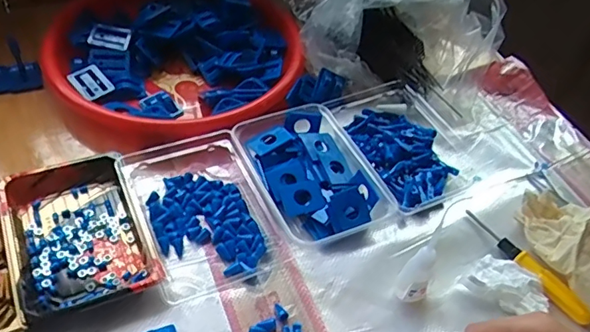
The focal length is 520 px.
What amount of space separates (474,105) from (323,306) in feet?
1.197

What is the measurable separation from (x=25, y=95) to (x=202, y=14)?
23.0 cm

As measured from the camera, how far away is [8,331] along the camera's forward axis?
0.403m

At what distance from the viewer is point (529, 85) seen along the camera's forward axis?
70.0cm

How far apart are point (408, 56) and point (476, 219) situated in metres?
0.247

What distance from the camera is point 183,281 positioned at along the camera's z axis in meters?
0.467

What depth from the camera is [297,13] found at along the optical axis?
695mm

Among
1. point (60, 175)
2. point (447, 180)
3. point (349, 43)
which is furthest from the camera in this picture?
point (349, 43)

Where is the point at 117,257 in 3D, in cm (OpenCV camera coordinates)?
(-15.9, 8.3, 47.4)

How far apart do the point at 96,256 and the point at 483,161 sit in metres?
0.433

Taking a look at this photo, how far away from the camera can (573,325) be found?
469 mm

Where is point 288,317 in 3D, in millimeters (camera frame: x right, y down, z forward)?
(-5, 131, 448)

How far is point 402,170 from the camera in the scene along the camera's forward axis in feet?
1.855

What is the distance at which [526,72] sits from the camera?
0.698 metres

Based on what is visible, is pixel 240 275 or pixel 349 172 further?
pixel 349 172

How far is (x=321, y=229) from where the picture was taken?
1.639ft

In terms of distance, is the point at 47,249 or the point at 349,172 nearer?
the point at 47,249

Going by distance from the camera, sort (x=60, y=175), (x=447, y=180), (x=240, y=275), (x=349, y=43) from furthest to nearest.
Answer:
(x=349, y=43) → (x=447, y=180) → (x=60, y=175) → (x=240, y=275)

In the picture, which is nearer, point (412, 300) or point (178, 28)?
point (412, 300)

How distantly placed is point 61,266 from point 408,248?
31.8 centimetres

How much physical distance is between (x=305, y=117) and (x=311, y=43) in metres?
0.129

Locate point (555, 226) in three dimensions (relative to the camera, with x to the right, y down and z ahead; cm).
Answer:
(26.1, 6.0, 51.4)

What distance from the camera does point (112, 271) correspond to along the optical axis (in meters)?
0.466
